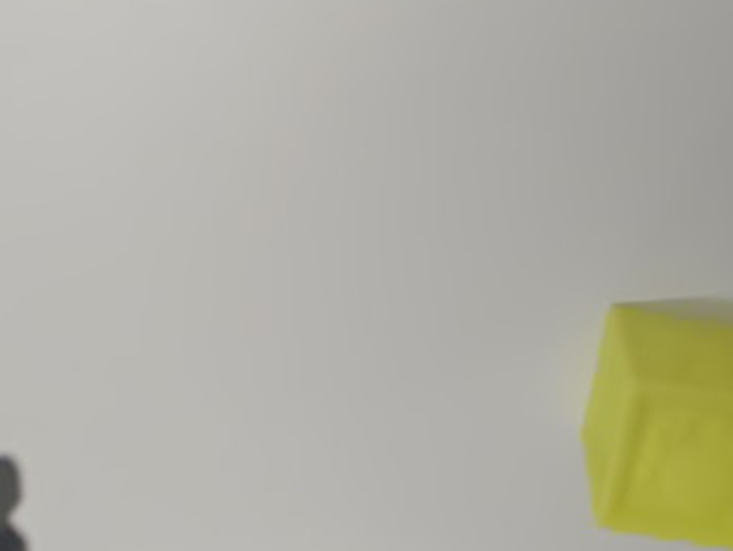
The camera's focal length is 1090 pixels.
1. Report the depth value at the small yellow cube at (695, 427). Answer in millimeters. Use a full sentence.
From the lens, the small yellow cube at (695, 427) is about 331 mm away.
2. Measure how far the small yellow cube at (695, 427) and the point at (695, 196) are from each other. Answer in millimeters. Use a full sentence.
The distance of the small yellow cube at (695, 427) from the point at (695, 196) is about 77 mm.
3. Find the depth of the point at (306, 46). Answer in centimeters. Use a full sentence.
The point at (306, 46) is at a depth of 34.8 cm.
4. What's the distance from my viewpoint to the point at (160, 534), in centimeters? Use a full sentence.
The camera sees the point at (160, 534) at a depth of 42.7 cm.
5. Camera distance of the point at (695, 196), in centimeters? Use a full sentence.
Along the camera's viewing axis, the point at (695, 196) is 35.5 cm out.
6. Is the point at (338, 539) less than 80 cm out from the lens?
yes
